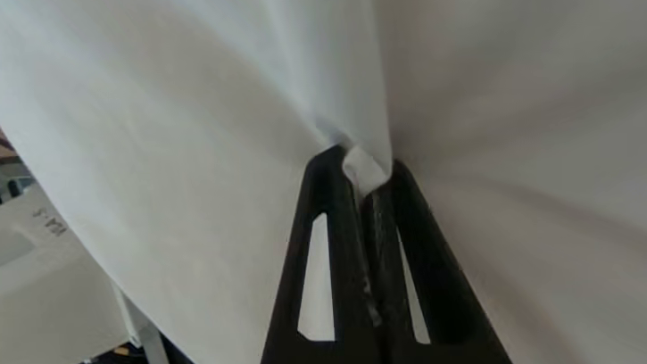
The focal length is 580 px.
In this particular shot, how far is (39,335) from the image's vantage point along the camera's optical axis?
0.516m

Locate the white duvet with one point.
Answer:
(549, 138)

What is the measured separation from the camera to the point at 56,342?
52.8cm

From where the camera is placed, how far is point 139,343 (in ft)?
1.865

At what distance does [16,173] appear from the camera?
64.9 centimetres

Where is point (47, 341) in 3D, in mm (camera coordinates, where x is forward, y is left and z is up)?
(522, 253, -146)

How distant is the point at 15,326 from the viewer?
1.636 ft

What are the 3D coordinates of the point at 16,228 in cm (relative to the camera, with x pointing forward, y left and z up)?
(56.1, 30.1, -4.6)

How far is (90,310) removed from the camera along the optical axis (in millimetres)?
545

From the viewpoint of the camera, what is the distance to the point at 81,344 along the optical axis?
54.6 cm

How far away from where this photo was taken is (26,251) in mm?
534
